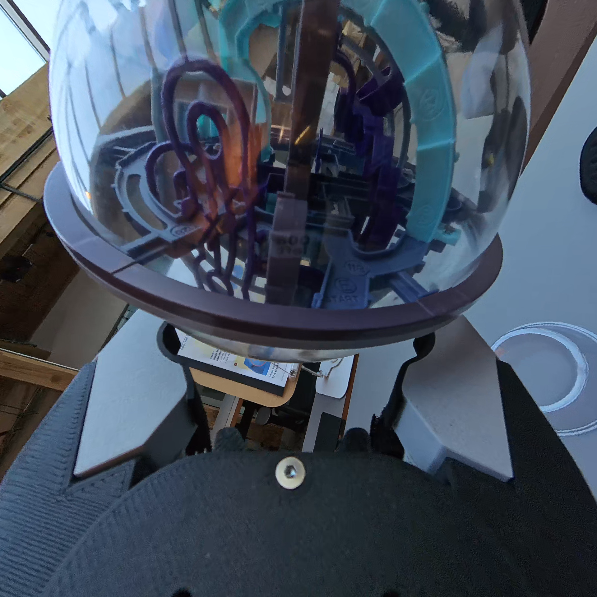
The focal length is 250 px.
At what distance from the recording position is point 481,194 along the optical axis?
0.080 metres

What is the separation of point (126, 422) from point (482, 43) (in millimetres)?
139

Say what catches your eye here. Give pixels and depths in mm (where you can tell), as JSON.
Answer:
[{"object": "maze ball", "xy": [290, 145], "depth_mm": 67}, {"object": "dark purple equator ring", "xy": [258, 316]}]

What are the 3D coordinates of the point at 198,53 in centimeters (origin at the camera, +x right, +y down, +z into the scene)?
(-2.5, -6.1, 6.2)

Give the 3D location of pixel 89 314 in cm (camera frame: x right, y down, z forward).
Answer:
(-291.0, 21.9, 348.6)

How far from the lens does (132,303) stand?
0.067m

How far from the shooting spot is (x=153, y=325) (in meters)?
0.095

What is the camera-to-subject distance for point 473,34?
0.222 ft

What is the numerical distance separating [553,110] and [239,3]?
0.112m

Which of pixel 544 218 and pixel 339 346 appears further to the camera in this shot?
pixel 544 218

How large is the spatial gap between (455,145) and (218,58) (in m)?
0.067

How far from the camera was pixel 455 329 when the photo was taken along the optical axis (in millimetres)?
92

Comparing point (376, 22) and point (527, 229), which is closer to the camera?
point (376, 22)

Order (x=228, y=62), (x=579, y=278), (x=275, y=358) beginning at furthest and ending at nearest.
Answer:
(x=579, y=278), (x=275, y=358), (x=228, y=62)

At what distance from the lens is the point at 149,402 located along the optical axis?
68 millimetres

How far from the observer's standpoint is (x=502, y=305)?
31.7cm

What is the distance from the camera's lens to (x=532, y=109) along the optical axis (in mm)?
87
